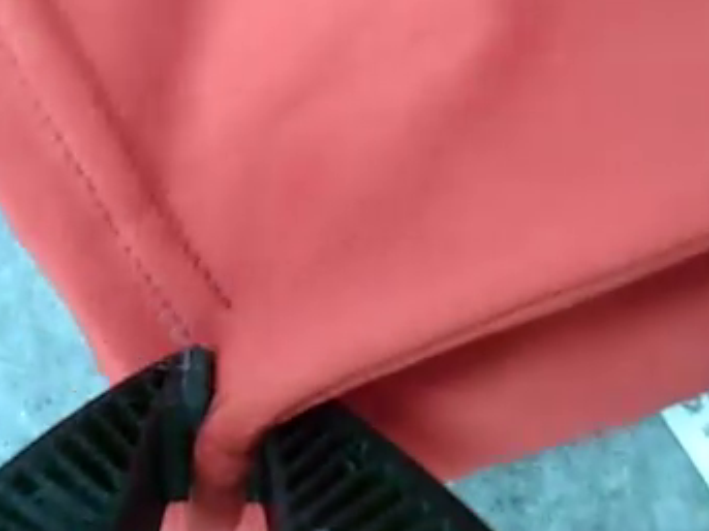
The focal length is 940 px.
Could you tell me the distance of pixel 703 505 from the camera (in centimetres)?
13.4

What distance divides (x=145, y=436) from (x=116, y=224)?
30mm

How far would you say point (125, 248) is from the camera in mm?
122

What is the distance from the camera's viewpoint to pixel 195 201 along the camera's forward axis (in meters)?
0.12

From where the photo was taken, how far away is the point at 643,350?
124 mm

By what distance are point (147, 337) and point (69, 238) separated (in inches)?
0.66

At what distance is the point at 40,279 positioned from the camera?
12.8 centimetres

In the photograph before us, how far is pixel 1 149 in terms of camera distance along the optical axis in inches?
4.65

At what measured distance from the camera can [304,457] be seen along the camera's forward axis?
10.6 cm

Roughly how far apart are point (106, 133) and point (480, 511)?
7.3 cm

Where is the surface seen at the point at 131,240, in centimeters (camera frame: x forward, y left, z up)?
(12.2, 2.9, 0.3)

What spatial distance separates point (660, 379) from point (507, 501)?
2.7 centimetres

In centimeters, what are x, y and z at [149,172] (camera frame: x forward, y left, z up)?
(12.1, 2.7, 1.2)

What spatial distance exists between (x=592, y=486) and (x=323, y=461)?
4.5 centimetres

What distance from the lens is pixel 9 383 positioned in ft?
0.43

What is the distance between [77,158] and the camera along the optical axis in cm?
11.8

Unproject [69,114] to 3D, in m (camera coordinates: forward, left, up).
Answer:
(0.117, 0.036, 0.019)

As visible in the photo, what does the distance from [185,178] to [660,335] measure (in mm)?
63
